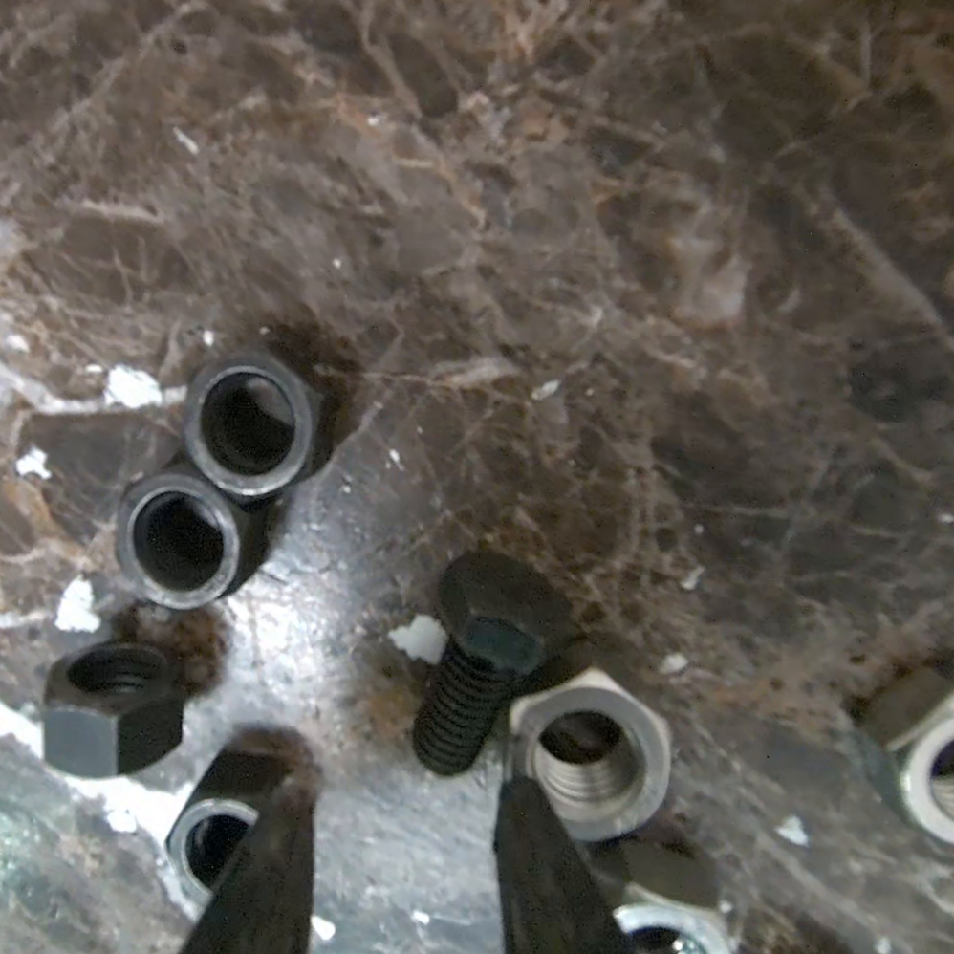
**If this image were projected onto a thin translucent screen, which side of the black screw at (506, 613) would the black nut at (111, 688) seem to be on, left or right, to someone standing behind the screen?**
right

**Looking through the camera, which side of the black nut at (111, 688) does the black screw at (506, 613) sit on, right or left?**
right

